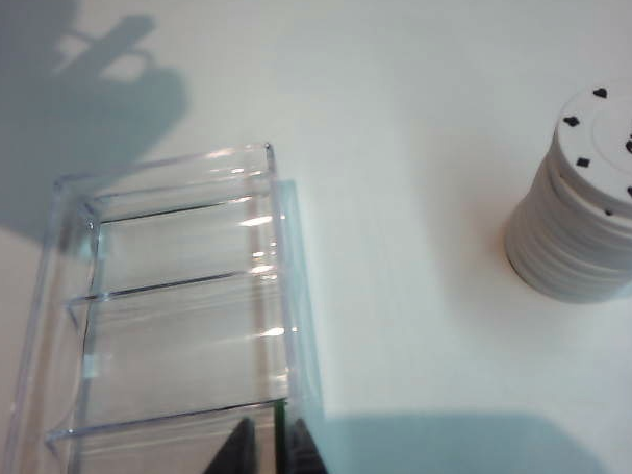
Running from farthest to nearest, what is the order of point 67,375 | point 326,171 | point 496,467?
point 326,171, point 67,375, point 496,467

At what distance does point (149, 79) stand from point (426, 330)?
0.17 meters

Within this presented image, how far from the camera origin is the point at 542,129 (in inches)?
7.06

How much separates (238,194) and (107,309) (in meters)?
0.06

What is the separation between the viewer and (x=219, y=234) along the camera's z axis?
174mm

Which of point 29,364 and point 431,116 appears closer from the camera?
point 29,364

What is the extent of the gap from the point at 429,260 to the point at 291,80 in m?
0.10

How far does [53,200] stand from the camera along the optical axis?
0.19m

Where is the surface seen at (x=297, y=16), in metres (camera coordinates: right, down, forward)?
(-0.009, -0.105, 0.226)

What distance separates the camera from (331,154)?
0.18m

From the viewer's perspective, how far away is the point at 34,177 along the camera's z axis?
196 mm

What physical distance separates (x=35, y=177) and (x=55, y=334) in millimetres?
72

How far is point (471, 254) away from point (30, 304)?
154 millimetres

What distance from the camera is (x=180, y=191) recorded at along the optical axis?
0.18m

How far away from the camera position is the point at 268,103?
202mm

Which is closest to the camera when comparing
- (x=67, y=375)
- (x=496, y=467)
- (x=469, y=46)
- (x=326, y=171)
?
(x=496, y=467)

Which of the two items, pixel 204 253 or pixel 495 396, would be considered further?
pixel 204 253

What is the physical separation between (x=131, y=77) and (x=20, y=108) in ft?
0.17

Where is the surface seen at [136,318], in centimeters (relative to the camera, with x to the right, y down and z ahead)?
(-6.1, 2.8, 16.2)

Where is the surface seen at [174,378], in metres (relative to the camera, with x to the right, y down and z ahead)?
(-0.045, 0.045, 0.150)

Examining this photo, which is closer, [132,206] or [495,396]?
[495,396]

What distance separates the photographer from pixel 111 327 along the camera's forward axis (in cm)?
16.1

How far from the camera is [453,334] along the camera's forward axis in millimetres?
147
